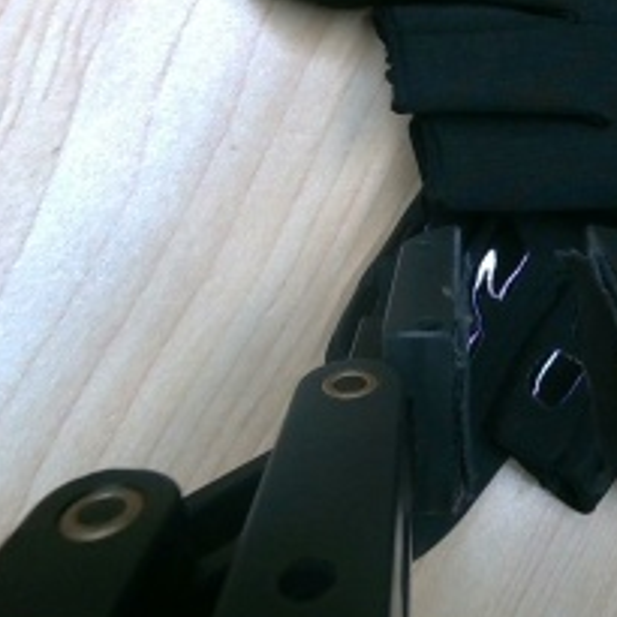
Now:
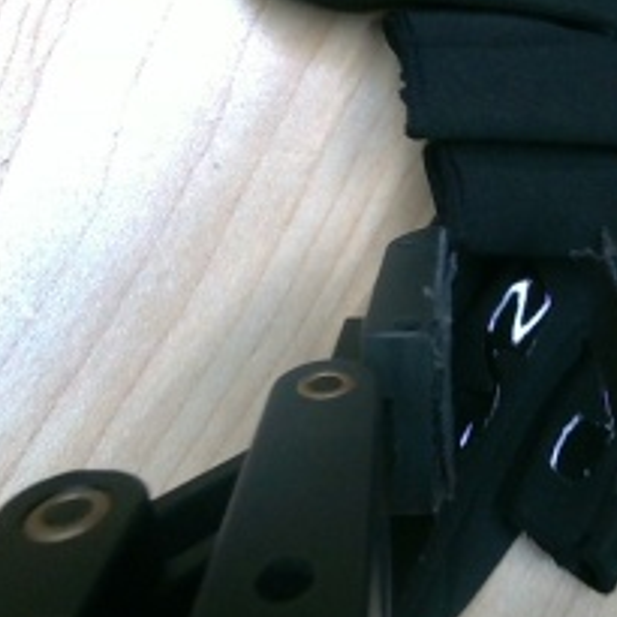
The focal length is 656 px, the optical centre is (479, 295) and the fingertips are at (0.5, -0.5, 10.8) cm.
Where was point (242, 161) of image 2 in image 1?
[255, 142]
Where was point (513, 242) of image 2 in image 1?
[488, 200]
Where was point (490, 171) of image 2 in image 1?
[465, 139]
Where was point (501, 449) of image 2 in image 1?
[486, 383]
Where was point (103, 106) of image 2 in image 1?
[136, 100]
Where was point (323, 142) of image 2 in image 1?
[325, 124]
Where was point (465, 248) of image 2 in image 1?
[449, 207]
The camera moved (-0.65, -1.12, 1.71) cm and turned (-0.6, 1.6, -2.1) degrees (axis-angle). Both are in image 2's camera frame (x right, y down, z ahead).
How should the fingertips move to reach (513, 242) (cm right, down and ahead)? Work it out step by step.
Match in image 1: (488, 200)
Lens distortion: small
With the camera's turn undone = (488, 200) rotated by (0.6, -1.6, 2.1) degrees = (473, 193)
Shift in y = 193 - 242 = -49 px
Pixels from centre = 193 - 295 = -102 px
Depth = (focal length * move down - pixels from centre * move ahead) / shift = (656 * (-1.12) - (-102) * 1.71) / (-49) = (-734.72 - (-174.42)) / (-49) = -560.3 / (-49) = 11.4 cm
Right of the camera = (x - centre x) * depth / focal length = (513 - 479) * 11.4 / 656 = 0.6 cm
Down from the camera = (y - centre y) * depth / focal length = (242 - 295) * 11.4 / 656 = -0.9 cm
Offset = (right, down, depth) - fingertips = (0.6, -0.9, 11.4) - (0.5, -0.5, 10.8) = (0.1, -0.4, 0.6) cm
Would the fingertips close on that exact spot? maybe
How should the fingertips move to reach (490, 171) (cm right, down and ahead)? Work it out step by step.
Match in image 1: (465, 139)
Lens distortion: small
With the camera's turn undone = (465, 139) rotated by (0.6, -1.6, 2.1) degrees = (452, 131)
Shift in y = 131 - 171 = -40 px
Pixels from centre = 131 - 295 = -164 px
Depth = (focal length * move down - pixels from centre * move ahead) / shift = (656 * (-1.12) - (-164) * 1.71) / (-40) = (-734.72 - (-280.44)) / (-40) = -454.28 / (-40) = 11.4 cm
Right of the camera = (x - centre x) * depth / focal length = (490 - 479) * 11.4 / 656 = 0.2 cm
Down from the camera = (y - centre y) * depth / focal length = (171 - 295) * 11.4 / 656 = -2.2 cm
Offset = (right, down, depth) - fingertips = (0.2, -2.2, 11.4) - (0.5, -0.5, 10.8) = (-0.3, -1.7, 0.6) cm
Would the fingertips close on that exact spot? maybe
